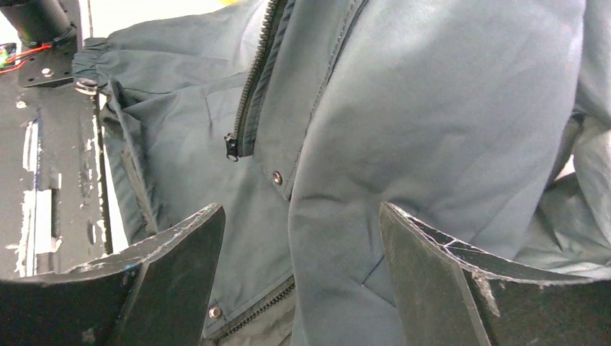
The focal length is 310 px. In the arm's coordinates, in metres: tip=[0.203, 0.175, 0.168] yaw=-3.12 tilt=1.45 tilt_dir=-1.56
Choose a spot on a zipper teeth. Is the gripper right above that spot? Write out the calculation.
Zipper teeth: pixel (285, 292)
Spot straight below the gripper: (291, 282)
Error right in the image ≈ -0.005 m
Error up in the image ≈ -0.008 m
Image right, in the arm's axes = (cos(yaw), sin(yaw)) = (cos(-3.12), sin(-3.12)) = (-1.000, -0.022)
Image up, in the arm's axes = (-sin(yaw), cos(yaw)) = (0.022, -1.000)
Move = error right × image right + error up × image up = -0.005 × (-1.000, -0.022) + (-0.008) × (0.022, -1.000) = (0.005, 0.008) m
Target = tip + move = (0.203, 0.175) + (0.005, 0.008) = (0.208, 0.183) m
Distance to move = √(0.005² + 0.008²) = 0.009 m
Lined up (within 0.02 m)? 0.009 < 0.02, so yes
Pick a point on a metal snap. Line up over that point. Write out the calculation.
Metal snap: pixel (217, 311)
Spot straight below the gripper: (291, 282)
Error right in the image ≈ -0.063 m
Error up in the image ≈ -0.026 m
Image right, in the arm's axes = (cos(yaw), sin(yaw)) = (cos(-3.12), sin(-3.12)) = (-1.000, -0.022)
Image up, in the arm's axes = (-sin(yaw), cos(yaw)) = (0.022, -1.000)
Move = error right × image right + error up × image up = -0.063 × (-1.000, -0.022) + (-0.026) × (0.022, -1.000) = (0.062, 0.027) m
Target = tip + move = (0.203, 0.175) + (0.062, 0.027) = (0.265, 0.202) m
Distance to move = √(0.062² + 0.027²) = 0.068 m
Lined up before the move (within 0.02 m)? 0.068 ≥ 0.02, so no
